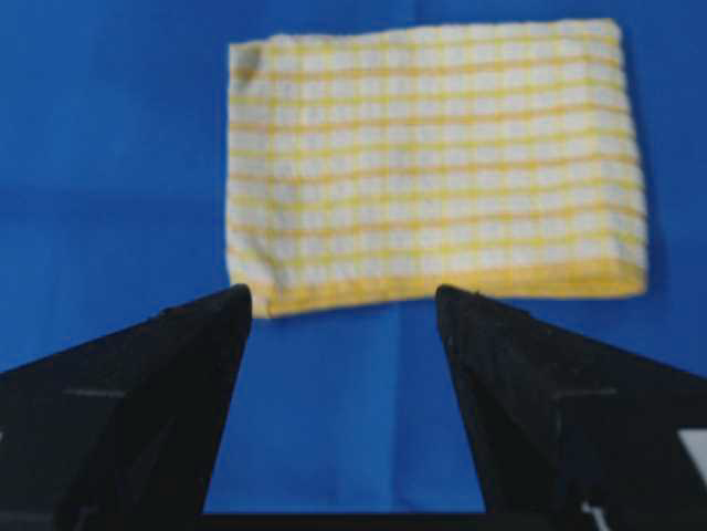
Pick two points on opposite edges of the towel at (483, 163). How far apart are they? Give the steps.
Real span ≈ 18.1 cm
Edges: (227, 179), (638, 154)
Span in the image = √((638 − 227)² + (179 − 154)²) = 412 px
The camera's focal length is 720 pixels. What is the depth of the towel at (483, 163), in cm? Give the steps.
Depth = focal length × real span / span in the image = 720 × 18.1 / 412 = 31.6 cm
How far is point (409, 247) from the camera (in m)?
0.312
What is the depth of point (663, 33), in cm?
34.4
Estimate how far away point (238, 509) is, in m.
0.291
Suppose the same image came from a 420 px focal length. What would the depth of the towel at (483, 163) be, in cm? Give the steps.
Depth = focal length × real span / span in the image = 420 × 18.1 / 412 = 18.5 cm
